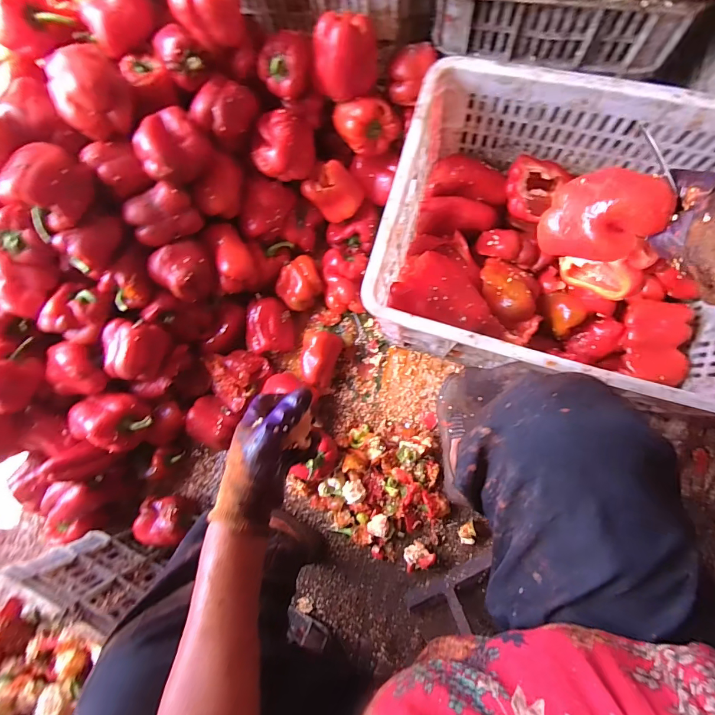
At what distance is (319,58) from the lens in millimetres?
599

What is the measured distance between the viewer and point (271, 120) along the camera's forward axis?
0.648 meters

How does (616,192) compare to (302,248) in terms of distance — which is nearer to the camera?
(616,192)

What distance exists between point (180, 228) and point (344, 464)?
0.496 meters

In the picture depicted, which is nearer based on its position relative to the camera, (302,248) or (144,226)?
(144,226)

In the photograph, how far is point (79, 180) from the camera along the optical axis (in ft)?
1.877

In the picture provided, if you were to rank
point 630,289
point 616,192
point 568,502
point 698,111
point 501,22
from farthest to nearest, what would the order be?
1. point 501,22
2. point 698,111
3. point 630,289
4. point 616,192
5. point 568,502

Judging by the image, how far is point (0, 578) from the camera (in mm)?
552

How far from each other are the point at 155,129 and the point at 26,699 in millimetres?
811

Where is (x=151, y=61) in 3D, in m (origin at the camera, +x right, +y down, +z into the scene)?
(-0.312, -0.445, 0.602)

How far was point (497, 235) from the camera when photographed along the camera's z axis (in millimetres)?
645

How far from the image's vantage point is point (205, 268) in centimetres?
68.1

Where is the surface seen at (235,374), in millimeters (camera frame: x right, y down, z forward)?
(-235, 35, 744)

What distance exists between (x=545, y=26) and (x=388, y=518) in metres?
0.807

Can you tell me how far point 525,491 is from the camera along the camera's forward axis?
1.059 feet

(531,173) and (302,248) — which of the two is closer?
(531,173)

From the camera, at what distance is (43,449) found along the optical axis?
2.248 ft

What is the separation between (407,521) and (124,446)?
53.4cm

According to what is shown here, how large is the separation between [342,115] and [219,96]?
0.195 m

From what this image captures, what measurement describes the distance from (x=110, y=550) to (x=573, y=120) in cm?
101.6

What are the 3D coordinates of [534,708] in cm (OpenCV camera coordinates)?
(11.0, 21.9, 23.6)

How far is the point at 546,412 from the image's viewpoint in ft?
1.010

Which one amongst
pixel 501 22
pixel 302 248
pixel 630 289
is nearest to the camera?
pixel 630 289
